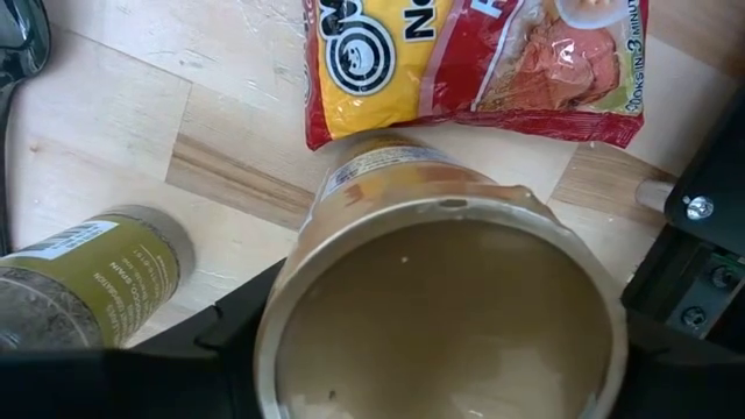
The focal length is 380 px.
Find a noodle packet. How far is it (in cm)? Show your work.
Position in the image: (524, 65)
Endpoints: (306, 74), (643, 74)
Apparent span = 643 - 306 = 337 px
Physical span ≈ 11.0 cm
Depth = focal length * physical span / apparent span = 380 * 11.0 / 337 = 12.4 cm
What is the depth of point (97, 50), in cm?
14.3
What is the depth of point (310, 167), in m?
0.160
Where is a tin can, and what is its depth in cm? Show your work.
Position in the image: (446, 315)
Endpoints: (279, 276), (609, 276)
Apparent span = 609 - 279 = 330 px
Physical span ≈ 5.3 cm
Depth = focal length * physical span / apparent span = 380 * 5.3 / 330 = 6.1 cm
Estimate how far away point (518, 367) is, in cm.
6.8
